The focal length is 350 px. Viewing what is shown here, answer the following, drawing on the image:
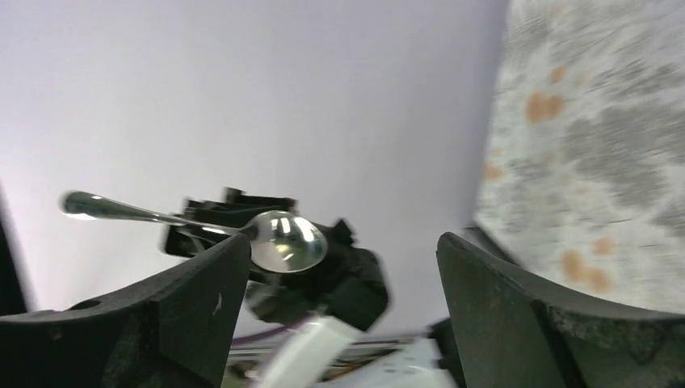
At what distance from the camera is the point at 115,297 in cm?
8.2

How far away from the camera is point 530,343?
2.90 inches

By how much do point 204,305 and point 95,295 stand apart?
0.810 m

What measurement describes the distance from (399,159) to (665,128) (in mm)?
411

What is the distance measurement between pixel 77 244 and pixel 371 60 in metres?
0.674

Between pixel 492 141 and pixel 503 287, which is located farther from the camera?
pixel 492 141

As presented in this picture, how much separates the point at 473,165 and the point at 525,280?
0.636 metres

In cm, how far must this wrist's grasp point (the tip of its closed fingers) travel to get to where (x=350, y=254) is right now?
24.6

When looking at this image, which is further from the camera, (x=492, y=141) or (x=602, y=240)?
(x=492, y=141)

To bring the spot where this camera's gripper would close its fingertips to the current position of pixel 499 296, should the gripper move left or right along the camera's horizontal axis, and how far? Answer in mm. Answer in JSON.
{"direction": "right", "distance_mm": 40}

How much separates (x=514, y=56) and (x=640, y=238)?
0.331 meters

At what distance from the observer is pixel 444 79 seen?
0.626 m

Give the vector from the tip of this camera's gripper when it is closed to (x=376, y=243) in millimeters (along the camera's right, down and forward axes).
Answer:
(66, 78, 587)

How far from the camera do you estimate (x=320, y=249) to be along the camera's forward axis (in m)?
0.337

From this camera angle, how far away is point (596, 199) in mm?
380

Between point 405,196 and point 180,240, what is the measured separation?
1.513ft

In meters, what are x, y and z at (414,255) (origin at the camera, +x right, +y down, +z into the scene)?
(0.149, 0.123, 0.756)

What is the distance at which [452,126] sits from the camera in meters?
0.657

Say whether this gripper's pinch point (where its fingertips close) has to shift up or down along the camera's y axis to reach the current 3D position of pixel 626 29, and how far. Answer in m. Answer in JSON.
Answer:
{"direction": "up", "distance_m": 0.185}

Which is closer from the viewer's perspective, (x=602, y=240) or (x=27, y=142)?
(x=602, y=240)

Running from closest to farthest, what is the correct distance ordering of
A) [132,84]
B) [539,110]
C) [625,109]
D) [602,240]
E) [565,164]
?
1. [625,109]
2. [602,240]
3. [565,164]
4. [539,110]
5. [132,84]

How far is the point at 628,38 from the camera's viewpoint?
1.111ft

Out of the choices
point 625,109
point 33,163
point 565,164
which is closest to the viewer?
point 625,109

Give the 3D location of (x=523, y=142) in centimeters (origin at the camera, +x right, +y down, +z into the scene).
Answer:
(26.5, -8.3, 52.0)

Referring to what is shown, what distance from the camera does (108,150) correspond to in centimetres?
63.1

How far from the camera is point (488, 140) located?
62.7 cm

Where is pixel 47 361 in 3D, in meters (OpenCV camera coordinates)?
(-0.045, 0.024, 0.052)
